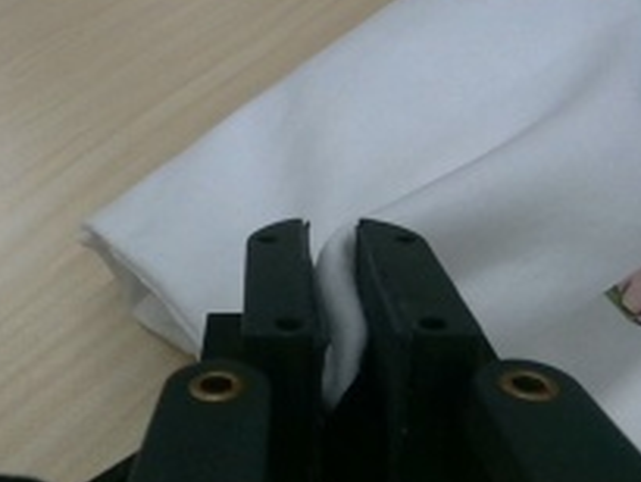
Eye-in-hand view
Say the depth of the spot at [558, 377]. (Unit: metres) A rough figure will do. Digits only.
0.07
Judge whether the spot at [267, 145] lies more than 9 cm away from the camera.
Yes.
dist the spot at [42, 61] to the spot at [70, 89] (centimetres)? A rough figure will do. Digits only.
3
